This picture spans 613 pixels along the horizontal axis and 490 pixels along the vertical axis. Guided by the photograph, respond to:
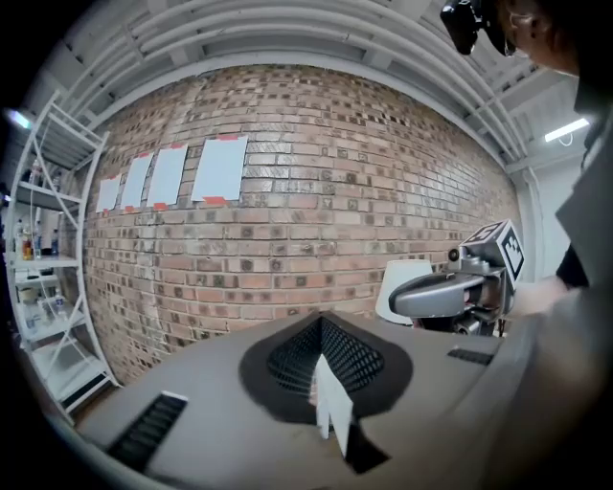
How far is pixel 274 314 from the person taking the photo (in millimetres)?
498

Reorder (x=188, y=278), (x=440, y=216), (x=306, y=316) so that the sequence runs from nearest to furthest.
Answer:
(x=306, y=316) → (x=188, y=278) → (x=440, y=216)

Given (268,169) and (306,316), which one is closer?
(306,316)

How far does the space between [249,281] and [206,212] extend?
31.6cm

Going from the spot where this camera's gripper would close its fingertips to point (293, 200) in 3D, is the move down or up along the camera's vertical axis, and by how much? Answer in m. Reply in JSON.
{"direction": "up", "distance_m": 0.207}

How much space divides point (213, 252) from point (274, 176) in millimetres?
373

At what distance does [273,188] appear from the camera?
52.6 centimetres

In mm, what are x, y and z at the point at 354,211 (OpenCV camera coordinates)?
(161, -122, 572)

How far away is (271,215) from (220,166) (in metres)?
0.31

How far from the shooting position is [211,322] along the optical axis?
0.45 meters

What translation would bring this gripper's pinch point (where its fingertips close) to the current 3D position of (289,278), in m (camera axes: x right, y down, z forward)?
(-0.102, 0.087, 0.406)

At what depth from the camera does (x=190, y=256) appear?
45.6cm

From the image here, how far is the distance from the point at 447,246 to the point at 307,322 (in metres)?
0.95

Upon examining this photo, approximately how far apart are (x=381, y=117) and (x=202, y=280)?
3.944 ft

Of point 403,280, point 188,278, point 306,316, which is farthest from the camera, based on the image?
point 188,278

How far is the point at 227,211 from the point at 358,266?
553 millimetres

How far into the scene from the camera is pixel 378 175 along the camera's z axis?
601 mm

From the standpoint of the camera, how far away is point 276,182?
527mm

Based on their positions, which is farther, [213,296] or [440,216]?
[440,216]

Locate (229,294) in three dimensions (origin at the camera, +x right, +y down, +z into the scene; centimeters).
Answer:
(-32.1, 20.1, 47.5)

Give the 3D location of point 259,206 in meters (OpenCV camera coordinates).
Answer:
(-0.211, -0.130, 0.513)

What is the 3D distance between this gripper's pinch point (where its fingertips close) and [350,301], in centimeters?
49.7

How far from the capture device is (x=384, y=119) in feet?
2.10

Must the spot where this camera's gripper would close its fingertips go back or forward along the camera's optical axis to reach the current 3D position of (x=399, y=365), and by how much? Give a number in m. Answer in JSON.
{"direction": "back", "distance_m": 0.070}

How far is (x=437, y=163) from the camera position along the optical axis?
2.257 feet

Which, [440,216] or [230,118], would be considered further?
[440,216]

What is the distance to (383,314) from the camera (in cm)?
39.5
